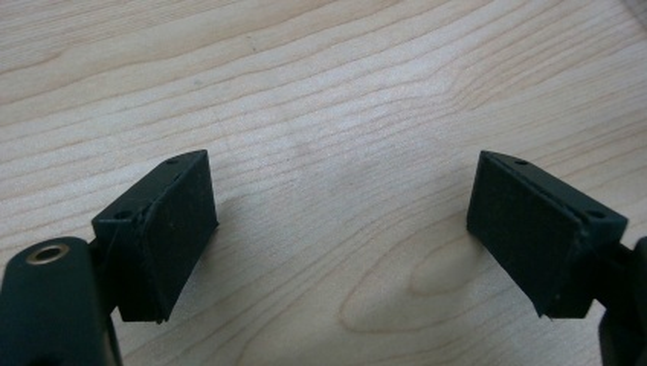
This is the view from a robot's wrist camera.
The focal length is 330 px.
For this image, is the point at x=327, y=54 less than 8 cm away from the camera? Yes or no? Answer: no
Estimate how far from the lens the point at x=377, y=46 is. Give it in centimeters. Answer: 13 cm
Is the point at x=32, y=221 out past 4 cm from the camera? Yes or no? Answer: yes
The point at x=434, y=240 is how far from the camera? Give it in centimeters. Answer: 10 cm
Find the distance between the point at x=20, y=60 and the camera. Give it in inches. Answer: 5 in
